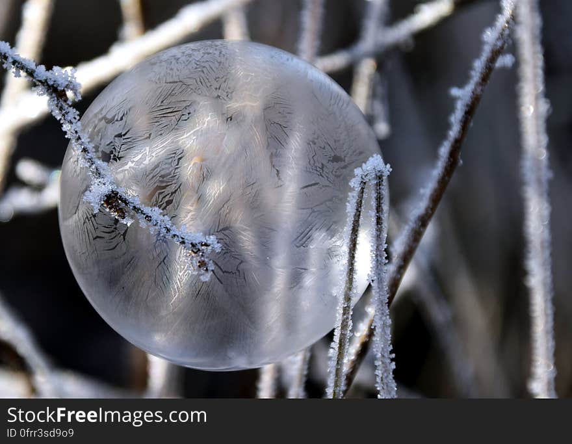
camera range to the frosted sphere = 12.4 cm.
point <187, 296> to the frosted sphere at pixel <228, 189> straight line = 1.6 cm.
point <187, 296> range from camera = 12.8 cm.
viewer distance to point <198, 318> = 12.9 cm.
